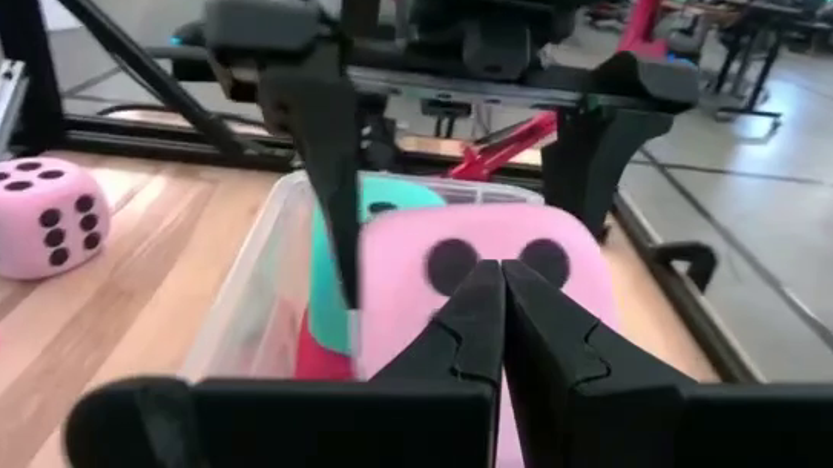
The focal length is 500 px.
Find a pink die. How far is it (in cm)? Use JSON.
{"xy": [34, 206], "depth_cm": 38.5}
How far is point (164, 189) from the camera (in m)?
0.570
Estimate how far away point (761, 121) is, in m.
4.382
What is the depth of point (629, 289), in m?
0.530
